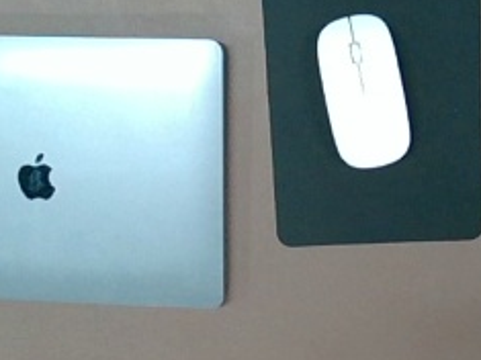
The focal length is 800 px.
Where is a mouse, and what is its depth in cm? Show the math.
Position in the image: (357, 50)
Endpoints: (348, 15), (378, 165)
Span in the image = sqrt((378 - 348)^2 + (165 - 15)^2) = 153 px
Physical span: about 11.4 cm
Distance from the camera = focal length * physical span / span in the image = 800 * 11.4 / 153 = 59.6 cm
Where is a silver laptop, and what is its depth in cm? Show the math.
Position in the image: (33, 168)
Endpoints: (30, 299), (35, 37)
Span in the image = sqrt((35 - 30)^2 + (299 - 37)^2) = 262 px
Physical span: about 21.1 cm
Distance from the camera = focal length * physical span / span in the image = 800 * 21.1 / 262 = 64.4 cm
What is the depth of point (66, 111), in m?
0.620
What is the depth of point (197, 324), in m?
0.659
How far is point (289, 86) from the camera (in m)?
0.614
